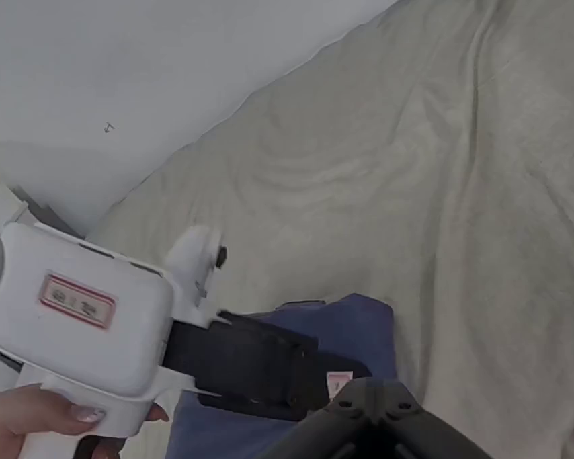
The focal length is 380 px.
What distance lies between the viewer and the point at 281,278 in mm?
437

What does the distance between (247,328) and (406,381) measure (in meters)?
0.158

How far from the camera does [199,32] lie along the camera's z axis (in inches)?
45.87

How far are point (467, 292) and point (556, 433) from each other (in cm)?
12.6

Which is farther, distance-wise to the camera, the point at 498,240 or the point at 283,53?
the point at 283,53

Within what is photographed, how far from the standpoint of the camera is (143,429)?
1.443 feet

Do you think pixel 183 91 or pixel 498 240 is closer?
pixel 498 240

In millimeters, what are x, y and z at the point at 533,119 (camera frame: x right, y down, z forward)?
(237, -109, 309)

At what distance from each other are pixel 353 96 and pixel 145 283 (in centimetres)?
55.4

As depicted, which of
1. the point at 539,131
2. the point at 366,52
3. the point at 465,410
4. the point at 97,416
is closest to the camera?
the point at 97,416

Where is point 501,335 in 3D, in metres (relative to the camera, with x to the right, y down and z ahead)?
(0.141, 0.075, 0.223)

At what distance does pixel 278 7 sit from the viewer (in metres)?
1.090

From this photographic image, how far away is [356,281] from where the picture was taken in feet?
1.164

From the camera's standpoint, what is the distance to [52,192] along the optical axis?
1.677m

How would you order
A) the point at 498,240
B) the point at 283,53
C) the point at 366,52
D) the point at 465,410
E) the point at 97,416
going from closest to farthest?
the point at 97,416 < the point at 465,410 < the point at 498,240 < the point at 366,52 < the point at 283,53

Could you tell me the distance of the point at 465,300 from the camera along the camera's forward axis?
0.853 ft

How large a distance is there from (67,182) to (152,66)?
74.6 centimetres

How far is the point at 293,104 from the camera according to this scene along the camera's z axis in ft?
2.721

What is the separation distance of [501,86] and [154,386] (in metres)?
0.436

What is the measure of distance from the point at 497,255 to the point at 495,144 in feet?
0.431

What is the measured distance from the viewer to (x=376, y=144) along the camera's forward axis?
470 mm

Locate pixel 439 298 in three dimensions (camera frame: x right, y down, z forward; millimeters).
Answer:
(118, 55, 279)

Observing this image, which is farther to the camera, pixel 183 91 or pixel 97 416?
pixel 183 91
